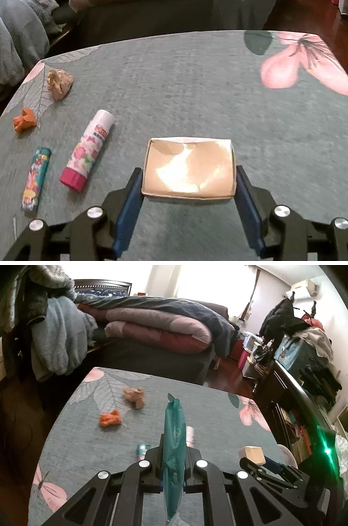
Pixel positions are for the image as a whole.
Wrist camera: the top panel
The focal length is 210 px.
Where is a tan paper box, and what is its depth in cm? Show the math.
Location: (190, 170)
Endpoints: (144, 166), (236, 171)
Size in the image = √((236 - 144)² + (171 - 166)²) = 92 px
Physical size ≈ 5.1 cm
Distance from the camera = focal length · physical size / size in the image = 210 · 5.1 / 92 = 11.6 cm
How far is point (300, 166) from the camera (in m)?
0.162
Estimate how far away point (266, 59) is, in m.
0.260
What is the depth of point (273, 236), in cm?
6.5
